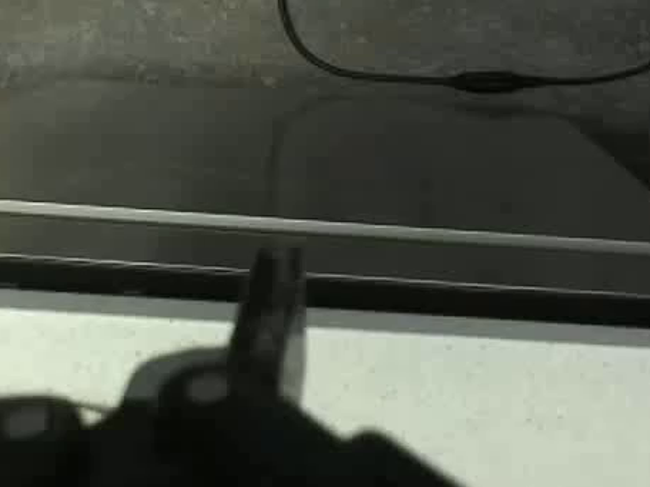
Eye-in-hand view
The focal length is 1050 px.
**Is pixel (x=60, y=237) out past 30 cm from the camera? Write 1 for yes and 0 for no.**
1

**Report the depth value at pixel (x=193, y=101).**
Pixel (x=193, y=101) sits about 117.5 cm away.

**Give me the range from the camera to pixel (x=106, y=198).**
Roughly 69.5 cm from the viewpoint.

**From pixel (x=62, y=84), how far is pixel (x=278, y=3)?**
The distance is about 29.1 cm.

